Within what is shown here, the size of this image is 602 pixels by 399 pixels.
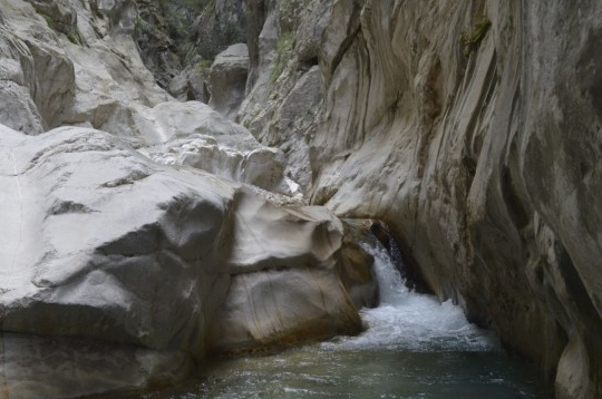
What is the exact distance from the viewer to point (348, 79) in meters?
18.1

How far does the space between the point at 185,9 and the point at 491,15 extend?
47930mm

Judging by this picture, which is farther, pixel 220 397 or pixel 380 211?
pixel 380 211

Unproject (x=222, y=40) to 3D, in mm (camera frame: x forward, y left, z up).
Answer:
(46100, 5441, 10959)

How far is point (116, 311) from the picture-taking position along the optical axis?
20.3 feet

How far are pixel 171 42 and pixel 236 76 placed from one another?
38.9 ft

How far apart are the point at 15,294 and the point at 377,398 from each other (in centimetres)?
342

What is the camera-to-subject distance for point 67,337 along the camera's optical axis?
6078 mm

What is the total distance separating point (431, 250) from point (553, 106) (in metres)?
7.90

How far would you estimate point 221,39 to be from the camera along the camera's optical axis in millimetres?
46128

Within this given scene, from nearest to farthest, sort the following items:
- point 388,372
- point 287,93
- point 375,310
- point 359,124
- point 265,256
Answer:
point 388,372 < point 265,256 < point 375,310 < point 359,124 < point 287,93

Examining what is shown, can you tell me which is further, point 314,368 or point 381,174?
point 381,174

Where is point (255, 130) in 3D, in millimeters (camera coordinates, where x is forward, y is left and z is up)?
(32354, 2198, 3316)

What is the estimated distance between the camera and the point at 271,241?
9328 mm

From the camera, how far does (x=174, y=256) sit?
6964 mm

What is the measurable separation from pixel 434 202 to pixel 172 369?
5061 millimetres

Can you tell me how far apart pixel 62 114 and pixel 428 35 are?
12399 mm

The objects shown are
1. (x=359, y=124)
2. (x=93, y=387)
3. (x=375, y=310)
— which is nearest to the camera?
(x=93, y=387)

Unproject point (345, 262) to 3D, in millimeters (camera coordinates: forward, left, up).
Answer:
(10689, -696, -1005)

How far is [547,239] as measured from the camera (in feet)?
14.7

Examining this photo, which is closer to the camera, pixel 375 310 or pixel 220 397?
pixel 220 397

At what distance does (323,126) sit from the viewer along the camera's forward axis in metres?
19.6

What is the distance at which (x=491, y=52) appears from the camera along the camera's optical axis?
7753mm
